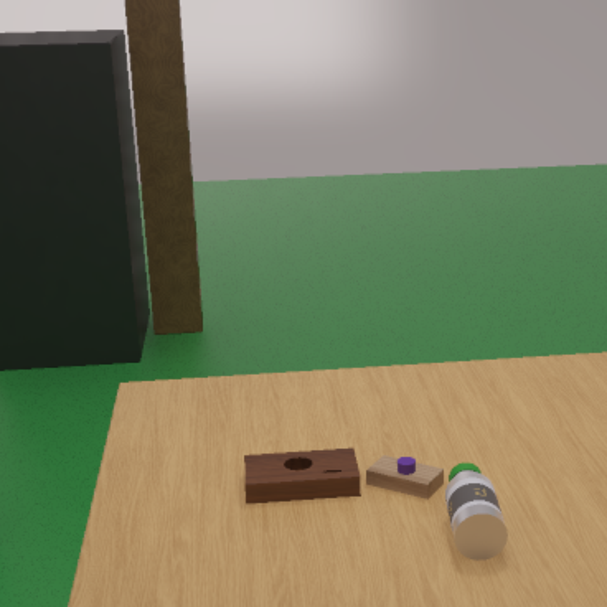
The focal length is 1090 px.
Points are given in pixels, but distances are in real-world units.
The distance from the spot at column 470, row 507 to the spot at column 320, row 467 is 17.3 cm.
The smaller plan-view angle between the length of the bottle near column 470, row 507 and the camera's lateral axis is 89 deg.
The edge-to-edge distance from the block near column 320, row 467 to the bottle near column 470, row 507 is 7.9 cm.
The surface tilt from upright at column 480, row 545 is 0 deg.
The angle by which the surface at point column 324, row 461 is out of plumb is 90 deg.
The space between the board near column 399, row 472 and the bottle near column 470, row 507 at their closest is 1.7 cm.
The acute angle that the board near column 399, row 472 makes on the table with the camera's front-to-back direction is 57 deg.
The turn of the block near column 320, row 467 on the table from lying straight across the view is 3 deg.
